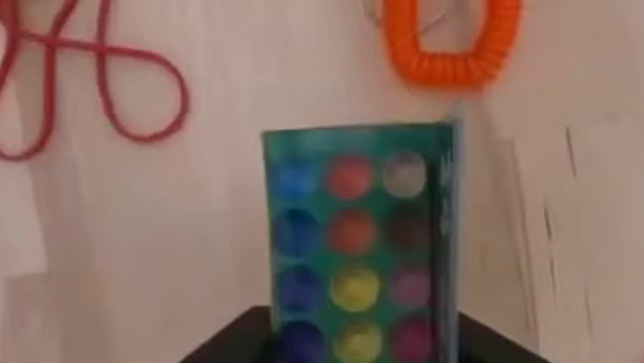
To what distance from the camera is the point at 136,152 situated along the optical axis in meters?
0.19

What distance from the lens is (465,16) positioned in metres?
0.19

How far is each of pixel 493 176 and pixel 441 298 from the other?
0.11m

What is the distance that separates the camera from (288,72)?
0.633 ft

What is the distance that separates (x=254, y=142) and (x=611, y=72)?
106 mm

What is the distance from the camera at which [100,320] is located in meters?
0.19

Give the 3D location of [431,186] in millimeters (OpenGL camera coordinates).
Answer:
(16, -1, -93)

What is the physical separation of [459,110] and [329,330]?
11.5cm

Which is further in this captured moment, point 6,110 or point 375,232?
point 6,110

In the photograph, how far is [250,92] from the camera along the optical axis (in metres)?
0.19

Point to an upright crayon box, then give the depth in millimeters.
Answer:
[357, 338], 91 millimeters

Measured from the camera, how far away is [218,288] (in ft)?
0.62

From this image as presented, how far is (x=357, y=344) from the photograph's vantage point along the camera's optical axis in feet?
0.30

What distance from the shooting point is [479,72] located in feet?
0.61

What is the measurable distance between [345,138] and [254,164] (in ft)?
0.33

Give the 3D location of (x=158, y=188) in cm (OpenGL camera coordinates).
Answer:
(-4.9, -0.2, -19.2)
